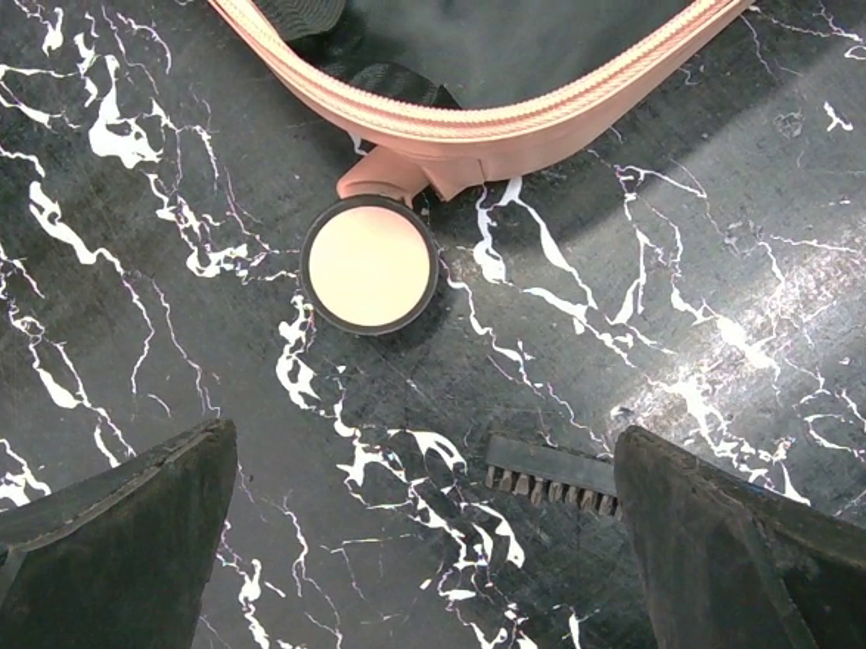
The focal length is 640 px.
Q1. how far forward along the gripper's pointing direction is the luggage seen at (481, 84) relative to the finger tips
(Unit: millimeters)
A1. 183

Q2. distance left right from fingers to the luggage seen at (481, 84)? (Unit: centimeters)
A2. 2.3 to the right

